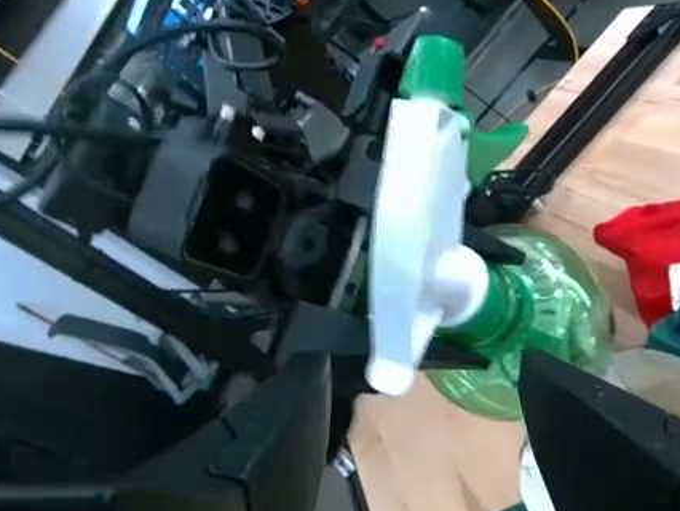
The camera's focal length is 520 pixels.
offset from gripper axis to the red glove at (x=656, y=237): 23 cm to the right, then 7 cm down
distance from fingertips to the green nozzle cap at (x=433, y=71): 7 cm
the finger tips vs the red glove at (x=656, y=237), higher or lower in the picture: lower
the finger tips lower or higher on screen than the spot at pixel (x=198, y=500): higher
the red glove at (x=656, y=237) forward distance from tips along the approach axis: 34 cm
